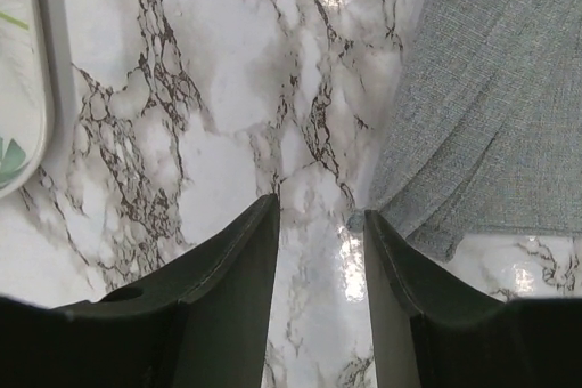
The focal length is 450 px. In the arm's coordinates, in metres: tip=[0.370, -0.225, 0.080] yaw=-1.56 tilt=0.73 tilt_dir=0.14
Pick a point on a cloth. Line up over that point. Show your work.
Cloth: pixel (543, 119)
Spot straight below the gripper: (337, 184)
Offset right in the picture ≈ 0.090 m
Offset up in the picture ≈ 0.031 m
Picture right, in the arm's axes = (cos(yaw), sin(yaw)) = (cos(-1.56), sin(-1.56)) = (0.011, -1.000)
Picture up, in the arm's axes = (-sin(yaw), cos(yaw)) = (1.000, 0.011)
Move = offset right × picture right + offset up × picture up = 0.090 × (0.011, -1.000) + 0.031 × (1.000, 0.011) = (0.032, -0.090) m
New position = tip + move = (0.370, -0.225) + (0.032, -0.090) = (0.402, -0.315) m
Distance to move = √(0.032² + (-0.090)²) = 0.096 m
Lined up already (within 0.02 m)? 0.096 ≥ 0.02, so no
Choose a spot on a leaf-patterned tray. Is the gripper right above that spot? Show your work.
Leaf-patterned tray: pixel (9, 95)
Spot straight below the gripper: (337, 184)
Offset right in the picture ≈ -0.156 m
Offset up in the picture ≈ 0.043 m
Picture right, in the arm's axes = (cos(yaw), sin(yaw)) = (cos(-1.56), sin(-1.56)) = (0.011, -1.000)
Picture up, in the arm's axes = (-sin(yaw), cos(yaw)) = (1.000, 0.011)
Move = offset right × picture right + offset up × picture up = -0.156 × (0.011, -1.000) + 0.043 × (1.000, 0.011) = (0.041, 0.156) m
New position = tip + move = (0.370, -0.225) + (0.041, 0.156) = (0.411, -0.069) m
Distance to move = √(0.041² + 0.156²) = 0.161 m
Lined up (within 0.02 m)? 0.161 ≥ 0.02, so no
